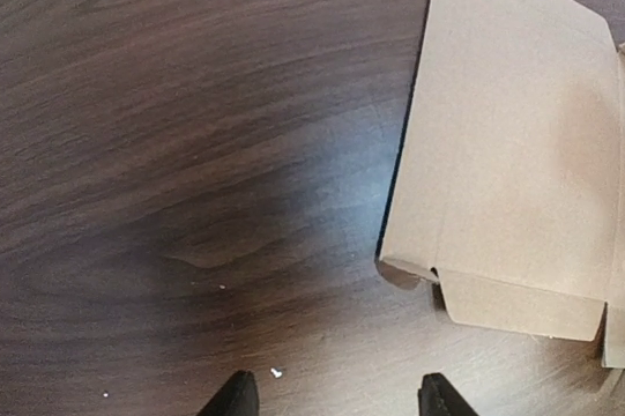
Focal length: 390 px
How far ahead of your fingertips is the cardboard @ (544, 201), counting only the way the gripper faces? About 13.2 cm
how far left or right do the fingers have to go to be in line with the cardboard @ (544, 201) 12.7 cm right
